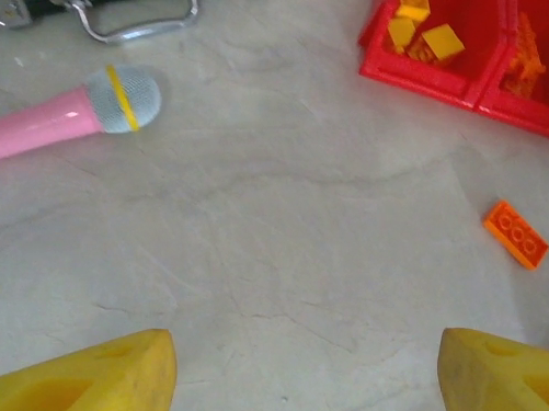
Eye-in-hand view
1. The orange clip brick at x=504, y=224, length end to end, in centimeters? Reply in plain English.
The estimate for the length of the orange clip brick at x=504, y=224 is 6 centimeters.
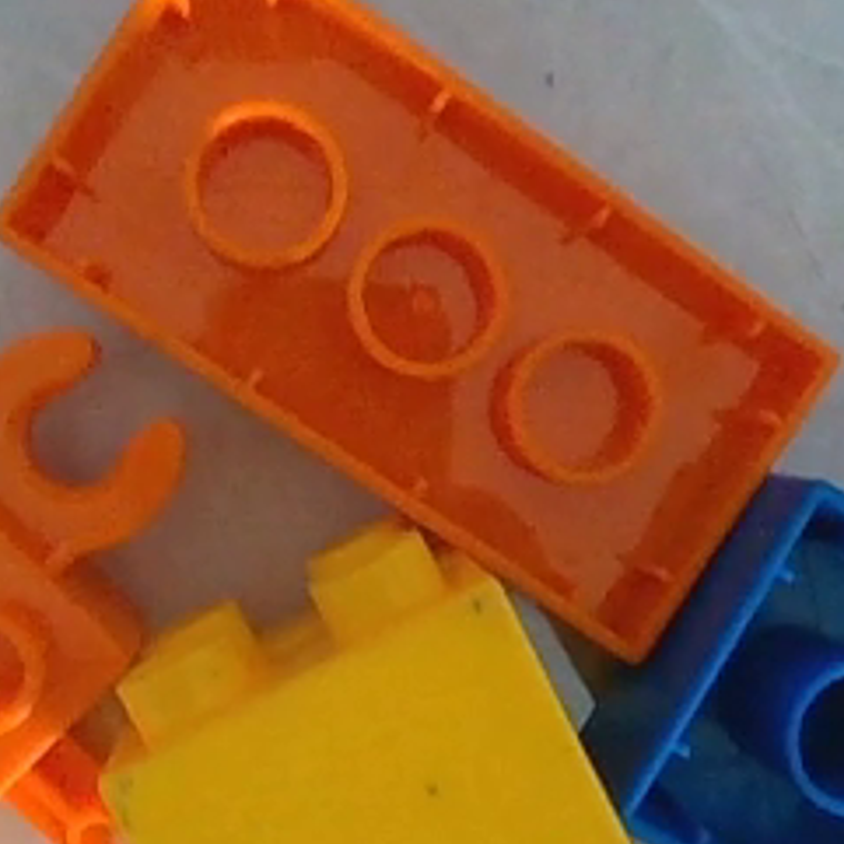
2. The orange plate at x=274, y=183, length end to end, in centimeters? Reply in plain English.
The estimate for the length of the orange plate at x=274, y=183 is 6 centimeters.
